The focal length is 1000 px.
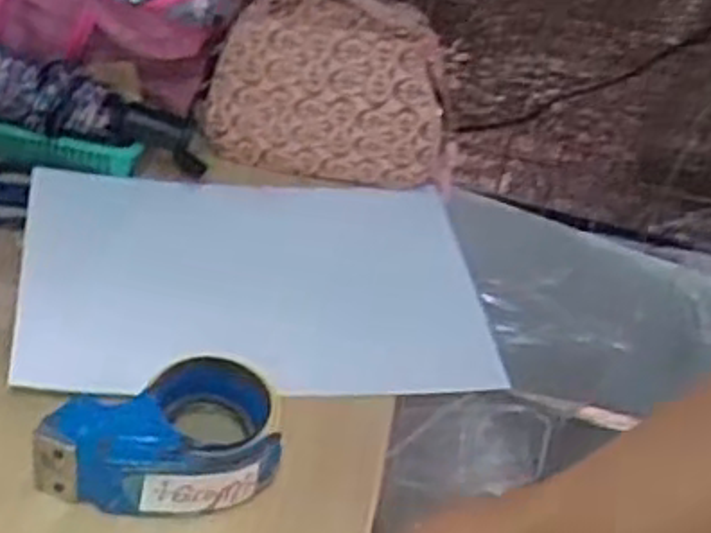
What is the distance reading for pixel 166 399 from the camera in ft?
2.420

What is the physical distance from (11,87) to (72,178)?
103mm

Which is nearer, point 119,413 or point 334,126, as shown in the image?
point 119,413

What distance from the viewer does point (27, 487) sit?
0.677 meters

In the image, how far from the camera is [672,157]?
1137mm

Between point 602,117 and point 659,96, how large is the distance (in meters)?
0.062

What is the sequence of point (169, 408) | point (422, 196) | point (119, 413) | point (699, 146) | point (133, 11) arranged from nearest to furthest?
point (119, 413) → point (169, 408) → point (133, 11) → point (422, 196) → point (699, 146)

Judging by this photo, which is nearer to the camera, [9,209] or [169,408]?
[169,408]

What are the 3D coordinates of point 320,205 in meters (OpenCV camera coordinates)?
(-0.036, -0.062, 1.013)

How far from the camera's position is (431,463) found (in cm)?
114.9

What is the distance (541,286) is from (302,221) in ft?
0.823

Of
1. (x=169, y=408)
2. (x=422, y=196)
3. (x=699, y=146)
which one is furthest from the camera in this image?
(x=699, y=146)

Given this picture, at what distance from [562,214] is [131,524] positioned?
0.672 metres

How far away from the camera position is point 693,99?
3.586ft

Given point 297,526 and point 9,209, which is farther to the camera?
point 9,209

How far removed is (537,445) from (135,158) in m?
0.558

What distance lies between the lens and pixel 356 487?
0.738 metres

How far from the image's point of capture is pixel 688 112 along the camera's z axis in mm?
1102

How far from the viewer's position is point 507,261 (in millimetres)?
1171

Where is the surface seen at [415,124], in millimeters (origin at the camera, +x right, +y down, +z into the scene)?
(57, -135, 956)

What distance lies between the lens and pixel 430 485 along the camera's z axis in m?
1.150

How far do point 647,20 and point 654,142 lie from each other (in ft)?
0.459

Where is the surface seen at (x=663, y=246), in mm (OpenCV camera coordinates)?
(348, -24, 1177)
